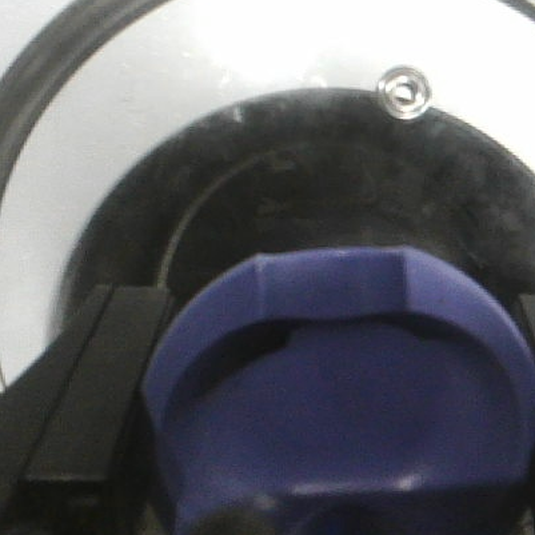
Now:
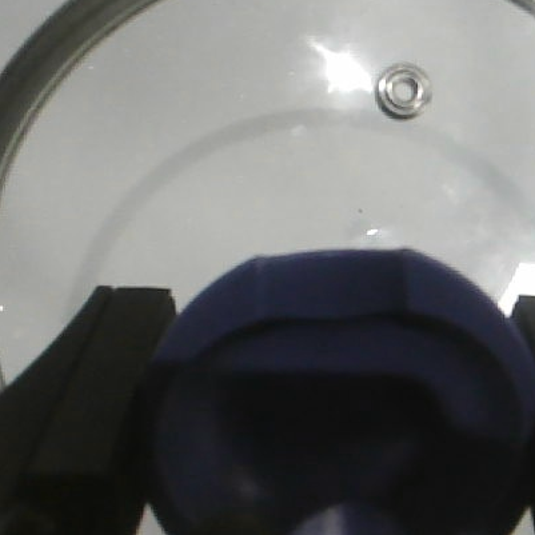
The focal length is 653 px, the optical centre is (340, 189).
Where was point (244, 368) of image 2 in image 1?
moved
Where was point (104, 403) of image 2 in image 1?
on the gripper
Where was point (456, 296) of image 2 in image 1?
on the gripper
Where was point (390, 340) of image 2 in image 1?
moved
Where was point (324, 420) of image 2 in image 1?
moved
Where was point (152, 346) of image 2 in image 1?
on the gripper
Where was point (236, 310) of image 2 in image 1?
on the gripper
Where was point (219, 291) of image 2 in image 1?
on the gripper
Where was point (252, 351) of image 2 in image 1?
moved
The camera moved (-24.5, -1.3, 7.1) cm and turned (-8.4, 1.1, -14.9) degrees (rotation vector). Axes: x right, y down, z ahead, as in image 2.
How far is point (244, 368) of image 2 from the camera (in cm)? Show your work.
Match in image 1: it moved, so can't triangulate
Depth ≈ 8.0 cm
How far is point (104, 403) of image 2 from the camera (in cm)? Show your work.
Match in image 1: it moves with the camera, so can't triangulate
Depth ≈ 8.0 cm
